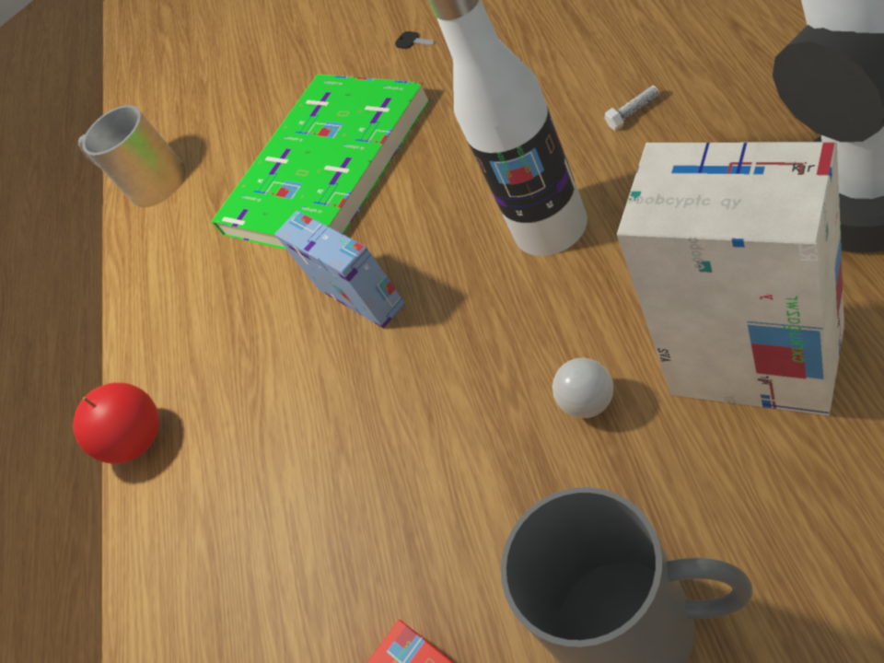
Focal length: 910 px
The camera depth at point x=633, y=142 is 73 cm.
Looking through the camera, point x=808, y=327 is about 48 cm away.
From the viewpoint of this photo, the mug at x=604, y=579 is 54 cm away.
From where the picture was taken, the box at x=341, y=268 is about 66 cm away.
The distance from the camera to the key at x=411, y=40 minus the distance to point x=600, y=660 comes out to 48 cm.
